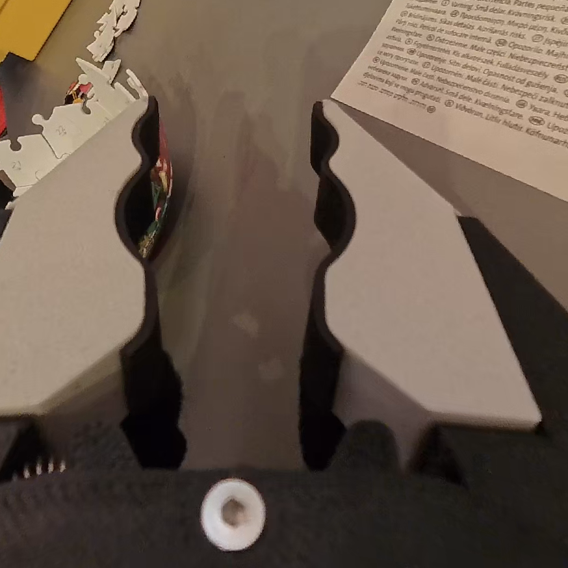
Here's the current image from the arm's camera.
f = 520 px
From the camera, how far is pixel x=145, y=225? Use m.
around 0.110 m
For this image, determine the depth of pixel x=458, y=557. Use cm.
around 5.7 cm
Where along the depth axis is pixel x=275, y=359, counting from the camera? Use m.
around 0.179 m
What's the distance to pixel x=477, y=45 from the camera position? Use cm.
around 15.3 cm
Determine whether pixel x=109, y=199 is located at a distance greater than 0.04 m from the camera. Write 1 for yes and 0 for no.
1
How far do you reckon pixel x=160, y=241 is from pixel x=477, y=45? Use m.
around 0.154 m
